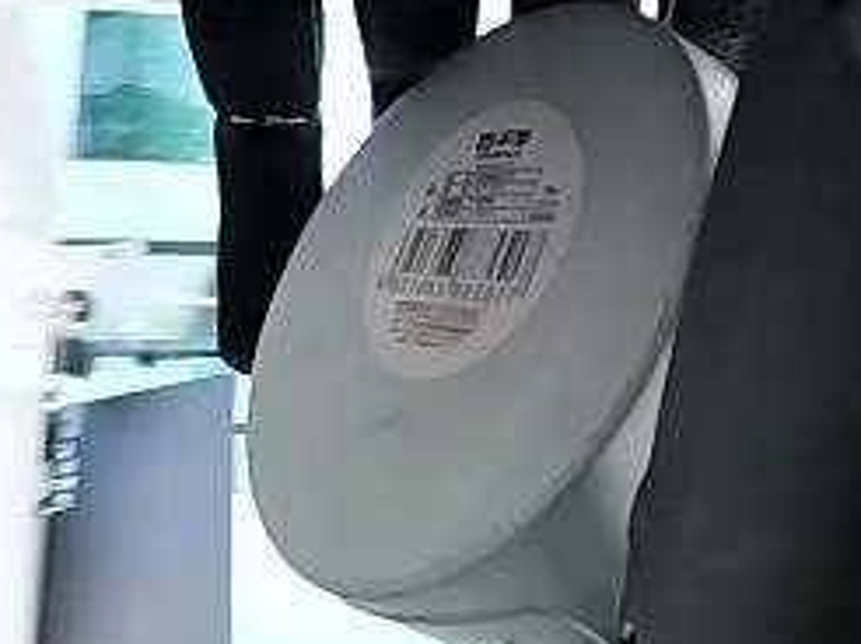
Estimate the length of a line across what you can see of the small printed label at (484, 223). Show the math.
True span ≈ 3.1 cm
Opposite edges: (402, 377), (547, 106)
Apparent span = √((547 − 402)² + (377 − 106)²) = 307 px
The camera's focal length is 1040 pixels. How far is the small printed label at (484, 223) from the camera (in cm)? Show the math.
Distance = focal length × true span / apparent span = 1040 × 3.1 / 307 = 10.5 cm
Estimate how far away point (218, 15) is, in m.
0.122
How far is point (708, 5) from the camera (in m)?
0.122
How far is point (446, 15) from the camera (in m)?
0.126
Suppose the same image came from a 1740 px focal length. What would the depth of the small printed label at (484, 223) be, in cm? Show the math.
Distance = focal length × true span / apparent span = 1740 × 3.1 / 307 = 17.6 cm
